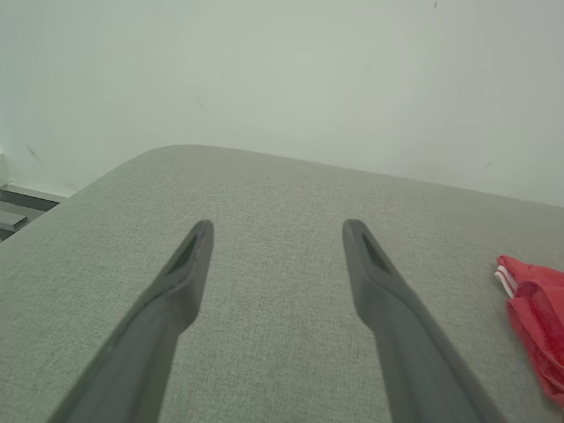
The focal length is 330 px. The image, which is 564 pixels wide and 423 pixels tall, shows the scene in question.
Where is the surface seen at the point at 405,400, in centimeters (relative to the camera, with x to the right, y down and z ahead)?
(2.4, 3.7, 6.2)

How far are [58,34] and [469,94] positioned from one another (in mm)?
836

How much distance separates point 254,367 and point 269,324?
34 mm

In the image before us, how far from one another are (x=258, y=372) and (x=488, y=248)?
0.875ft

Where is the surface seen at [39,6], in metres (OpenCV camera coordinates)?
(-0.506, -0.430, 0.647)

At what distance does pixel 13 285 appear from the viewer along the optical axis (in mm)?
244

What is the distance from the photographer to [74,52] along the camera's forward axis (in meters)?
0.678

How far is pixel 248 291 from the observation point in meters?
0.254

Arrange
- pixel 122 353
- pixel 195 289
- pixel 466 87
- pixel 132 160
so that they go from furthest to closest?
1. pixel 466 87
2. pixel 132 160
3. pixel 195 289
4. pixel 122 353

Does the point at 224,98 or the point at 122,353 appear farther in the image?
the point at 224,98

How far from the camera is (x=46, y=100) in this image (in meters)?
0.741

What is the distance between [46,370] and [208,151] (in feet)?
1.276

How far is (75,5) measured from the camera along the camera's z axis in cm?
63.5

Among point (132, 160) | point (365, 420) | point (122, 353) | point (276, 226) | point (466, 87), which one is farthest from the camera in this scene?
point (466, 87)

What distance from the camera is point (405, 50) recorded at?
1.889 ft

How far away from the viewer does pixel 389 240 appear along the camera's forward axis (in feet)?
1.063

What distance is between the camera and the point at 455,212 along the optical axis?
0.393m

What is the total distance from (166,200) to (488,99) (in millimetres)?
582

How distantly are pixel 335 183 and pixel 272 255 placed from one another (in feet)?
0.587

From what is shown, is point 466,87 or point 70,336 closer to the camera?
point 70,336

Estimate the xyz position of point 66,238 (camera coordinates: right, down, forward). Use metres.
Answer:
(-0.206, 0.025, 0.300)

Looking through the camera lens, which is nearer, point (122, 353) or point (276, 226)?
point (122, 353)

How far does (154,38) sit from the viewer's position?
2.093 ft
